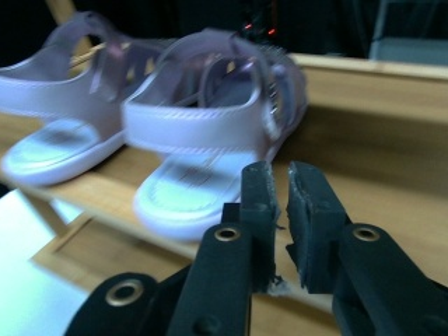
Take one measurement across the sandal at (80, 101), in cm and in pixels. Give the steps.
True span ~ 7.9 cm
Endpoints: (46, 43), (111, 153)
Span in the image = sqrt((111 - 46)**2 + (153 - 43)**2) = 128 px
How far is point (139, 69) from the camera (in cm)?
19.9
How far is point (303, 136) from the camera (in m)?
0.20
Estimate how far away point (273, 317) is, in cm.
28.6
